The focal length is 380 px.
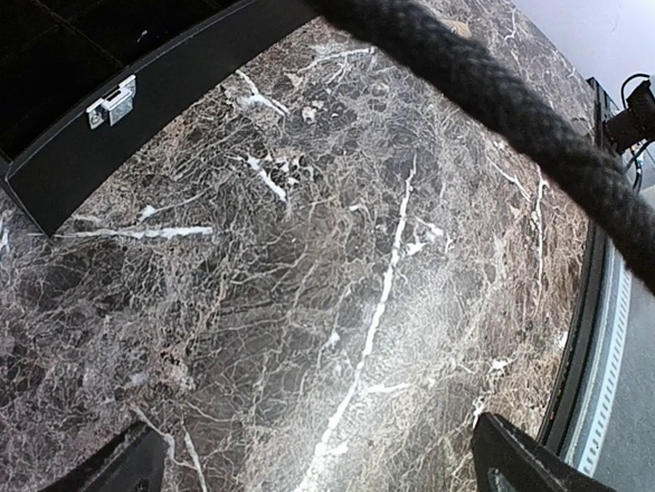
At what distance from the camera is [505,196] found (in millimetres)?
354

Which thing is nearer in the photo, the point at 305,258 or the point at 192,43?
the point at 192,43

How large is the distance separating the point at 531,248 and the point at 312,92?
25.6 centimetres

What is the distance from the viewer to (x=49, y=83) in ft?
0.60

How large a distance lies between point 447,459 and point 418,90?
32.7 cm

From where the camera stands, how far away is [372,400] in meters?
0.23

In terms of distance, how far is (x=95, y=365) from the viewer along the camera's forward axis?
0.18 m

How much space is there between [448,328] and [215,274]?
0.569ft

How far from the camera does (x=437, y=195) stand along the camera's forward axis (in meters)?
0.31

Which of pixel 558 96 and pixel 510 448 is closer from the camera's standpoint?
pixel 510 448

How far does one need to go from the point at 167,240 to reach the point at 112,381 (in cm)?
8.8

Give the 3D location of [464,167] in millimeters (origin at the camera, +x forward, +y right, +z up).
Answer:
(340, 129, 73)

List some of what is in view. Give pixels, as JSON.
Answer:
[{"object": "black cable", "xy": [465, 78]}]

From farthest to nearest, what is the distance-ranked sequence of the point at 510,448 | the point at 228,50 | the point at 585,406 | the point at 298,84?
the point at 585,406, the point at 298,84, the point at 228,50, the point at 510,448

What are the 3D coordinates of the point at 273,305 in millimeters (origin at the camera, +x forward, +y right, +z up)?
(229, -33, -36)

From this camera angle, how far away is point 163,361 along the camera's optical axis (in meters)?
0.19

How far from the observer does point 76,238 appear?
19.1cm

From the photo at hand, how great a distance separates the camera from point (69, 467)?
0.494 feet
